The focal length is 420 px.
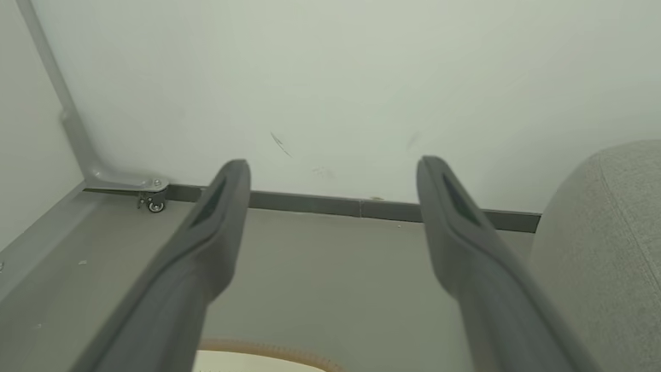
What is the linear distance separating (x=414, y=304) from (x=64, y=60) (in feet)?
2.927

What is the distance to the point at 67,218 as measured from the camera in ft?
3.257

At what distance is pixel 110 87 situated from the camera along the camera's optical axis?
35.67 inches

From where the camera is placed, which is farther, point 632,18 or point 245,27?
point 245,27

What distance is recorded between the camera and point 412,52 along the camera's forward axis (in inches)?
28.59

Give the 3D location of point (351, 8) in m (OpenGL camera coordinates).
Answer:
(0.034, 0.297, -0.705)

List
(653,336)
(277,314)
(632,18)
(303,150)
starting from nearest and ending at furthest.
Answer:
(653,336)
(632,18)
(277,314)
(303,150)

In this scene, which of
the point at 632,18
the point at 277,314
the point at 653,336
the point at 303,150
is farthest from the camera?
the point at 303,150

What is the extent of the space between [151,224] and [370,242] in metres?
0.524

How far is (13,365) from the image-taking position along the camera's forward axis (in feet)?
2.287

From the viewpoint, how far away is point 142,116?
93.5cm

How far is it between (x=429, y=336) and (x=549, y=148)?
0.398m

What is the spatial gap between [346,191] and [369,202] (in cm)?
5.6

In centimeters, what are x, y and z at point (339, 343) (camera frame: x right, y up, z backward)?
(1.4, -26.4, -70.7)

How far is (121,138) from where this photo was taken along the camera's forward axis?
3.232 feet

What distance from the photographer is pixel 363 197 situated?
93.0 centimetres

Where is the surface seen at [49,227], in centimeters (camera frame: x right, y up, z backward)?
(-65.2, -9.6, -94.0)

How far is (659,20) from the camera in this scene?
0.619 meters

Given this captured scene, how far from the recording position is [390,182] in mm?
890

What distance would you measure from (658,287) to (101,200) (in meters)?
1.134

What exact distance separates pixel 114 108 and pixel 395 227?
0.687m

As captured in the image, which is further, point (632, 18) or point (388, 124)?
point (388, 124)

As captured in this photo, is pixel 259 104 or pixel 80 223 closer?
pixel 259 104
